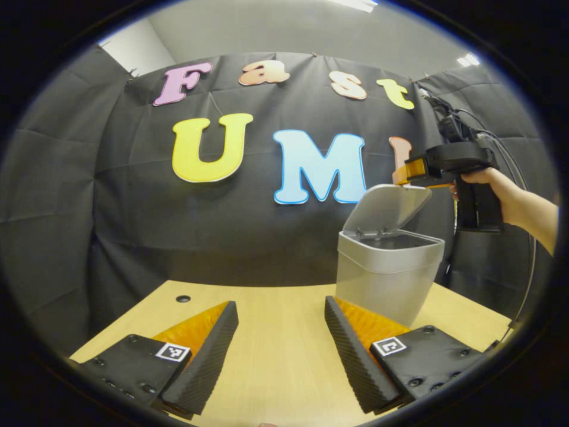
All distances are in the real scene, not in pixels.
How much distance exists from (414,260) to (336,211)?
0.463 meters

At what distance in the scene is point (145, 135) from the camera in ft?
1.981

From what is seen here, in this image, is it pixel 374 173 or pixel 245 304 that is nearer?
pixel 245 304

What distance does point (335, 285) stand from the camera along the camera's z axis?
72.2 centimetres

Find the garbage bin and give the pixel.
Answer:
(389,279)

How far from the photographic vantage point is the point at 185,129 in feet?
2.075

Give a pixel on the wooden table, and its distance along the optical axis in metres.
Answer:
(276, 356), 0.317 metres

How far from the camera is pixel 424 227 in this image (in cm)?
76.9

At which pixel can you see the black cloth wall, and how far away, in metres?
[134, 208], 0.624 metres

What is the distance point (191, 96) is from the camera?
623 millimetres

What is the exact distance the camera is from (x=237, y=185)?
0.686m

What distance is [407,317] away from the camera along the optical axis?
1.002 feet

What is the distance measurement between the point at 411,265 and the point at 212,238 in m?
0.655

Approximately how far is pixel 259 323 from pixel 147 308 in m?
0.388

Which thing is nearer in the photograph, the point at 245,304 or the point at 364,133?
the point at 245,304

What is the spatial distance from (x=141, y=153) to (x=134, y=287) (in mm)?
731

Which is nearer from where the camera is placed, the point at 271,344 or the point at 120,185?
the point at 271,344

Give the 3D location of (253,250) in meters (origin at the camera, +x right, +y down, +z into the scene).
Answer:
(-0.118, 0.163, 0.714)

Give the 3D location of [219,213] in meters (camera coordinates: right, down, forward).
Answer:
(-0.244, -0.002, 0.684)

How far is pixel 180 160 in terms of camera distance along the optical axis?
0.641 m
